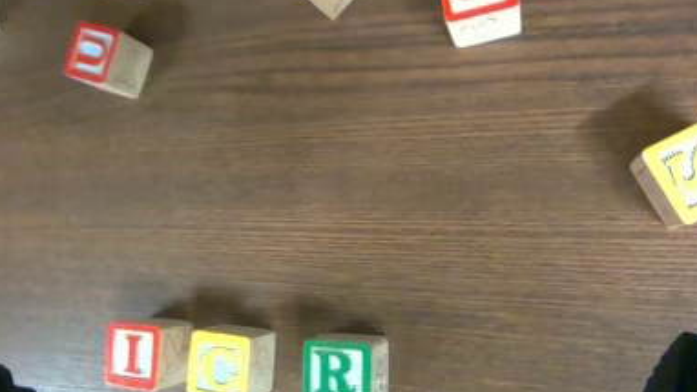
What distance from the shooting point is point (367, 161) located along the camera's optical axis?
0.287m

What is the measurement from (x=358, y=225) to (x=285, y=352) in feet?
0.236

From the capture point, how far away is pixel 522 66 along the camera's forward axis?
0.270m

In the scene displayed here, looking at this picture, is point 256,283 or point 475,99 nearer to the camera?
point 475,99

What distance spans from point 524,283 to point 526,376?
3.9cm

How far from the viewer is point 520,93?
27.0 centimetres

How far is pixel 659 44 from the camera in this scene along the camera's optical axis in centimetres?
25.5

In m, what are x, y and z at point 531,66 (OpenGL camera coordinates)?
(0.082, 0.058, -0.269)

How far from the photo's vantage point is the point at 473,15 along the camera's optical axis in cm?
24.9

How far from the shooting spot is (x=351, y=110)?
0.292 metres

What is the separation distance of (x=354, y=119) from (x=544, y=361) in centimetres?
13.8

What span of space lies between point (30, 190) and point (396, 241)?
0.226 m

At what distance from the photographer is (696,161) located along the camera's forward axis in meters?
0.220

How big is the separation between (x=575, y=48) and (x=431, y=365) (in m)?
0.154

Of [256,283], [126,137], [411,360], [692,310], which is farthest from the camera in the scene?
[126,137]

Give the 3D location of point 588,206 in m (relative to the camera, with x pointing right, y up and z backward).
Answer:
(0.101, -0.004, -0.257)

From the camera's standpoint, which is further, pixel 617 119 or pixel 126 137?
pixel 126 137

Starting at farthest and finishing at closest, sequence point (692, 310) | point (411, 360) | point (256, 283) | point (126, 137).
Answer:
1. point (126, 137)
2. point (256, 283)
3. point (411, 360)
4. point (692, 310)

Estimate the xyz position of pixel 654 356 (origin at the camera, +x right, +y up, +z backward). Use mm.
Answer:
(122, -64, -245)

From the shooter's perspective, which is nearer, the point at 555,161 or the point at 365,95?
the point at 555,161

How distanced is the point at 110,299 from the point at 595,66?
0.889 ft

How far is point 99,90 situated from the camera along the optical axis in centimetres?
33.8

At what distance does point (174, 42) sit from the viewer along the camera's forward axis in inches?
12.84
